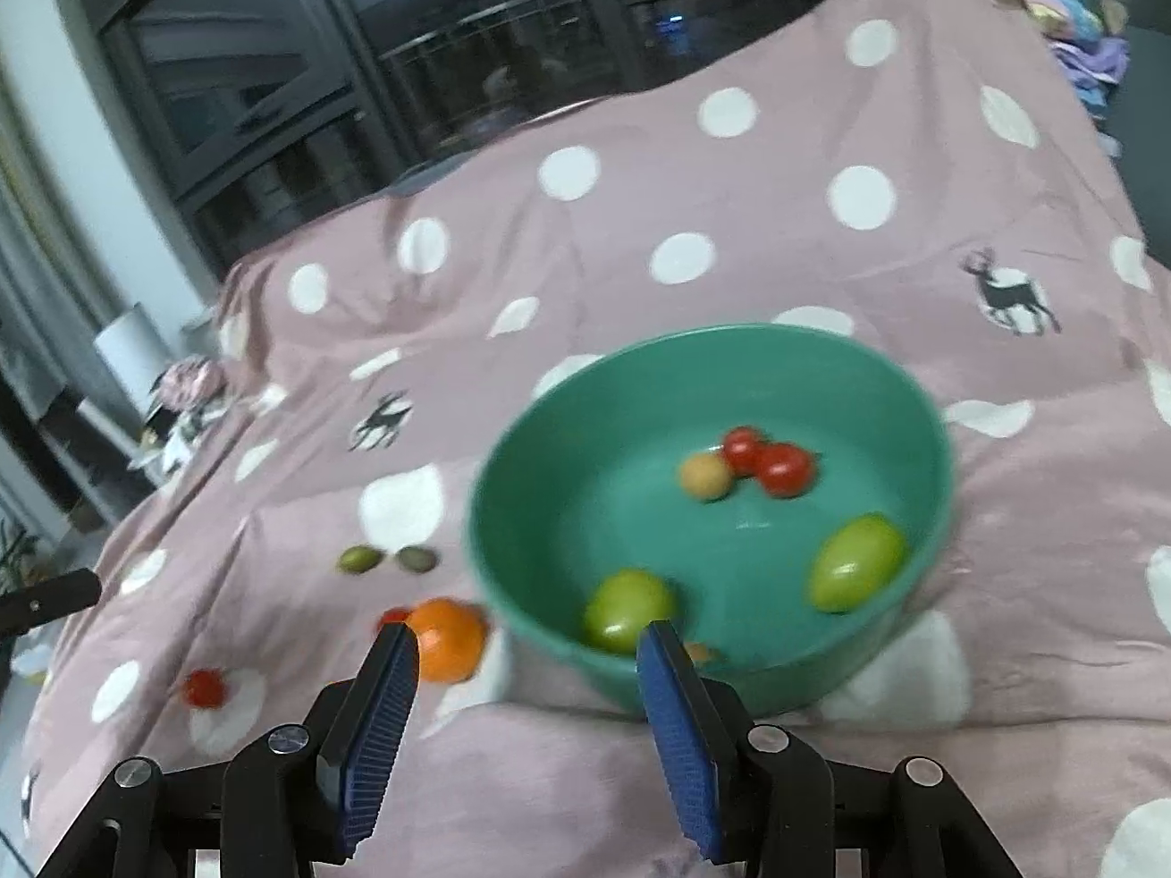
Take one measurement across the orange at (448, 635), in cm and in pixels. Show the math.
Physical size ≈ 4.2 cm
Endpoints: (439, 598), (460, 680)
Size in the image = sqrt((460 - 439)^2 + (680 - 598)^2) = 85 px
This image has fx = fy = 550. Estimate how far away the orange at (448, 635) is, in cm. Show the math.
Distance = focal length * physical size / size in the image = 550 * 4.2 / 85 = 27.2 cm
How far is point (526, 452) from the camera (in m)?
0.283
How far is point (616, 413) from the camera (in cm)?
31.0
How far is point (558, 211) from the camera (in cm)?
58.2
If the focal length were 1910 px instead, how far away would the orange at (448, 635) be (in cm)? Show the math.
Distance = focal length * physical size / size in the image = 1910 * 4.2 / 85 = 94.4 cm
